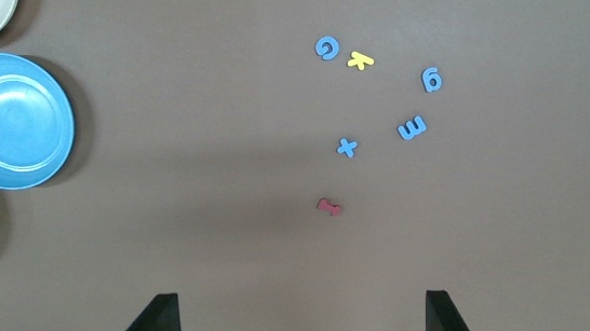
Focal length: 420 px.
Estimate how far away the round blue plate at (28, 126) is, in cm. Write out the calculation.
True size ≈ 18.4 cm
Edge pixels: (28, 60), (28, 187)
Apparent size = 187 − 60 = 127 px
Distance = focal length × true size / apparent size = 420 × 18.4 / 127 = 60.9 cm
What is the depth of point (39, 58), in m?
0.605
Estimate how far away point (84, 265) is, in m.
0.655
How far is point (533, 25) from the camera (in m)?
0.584
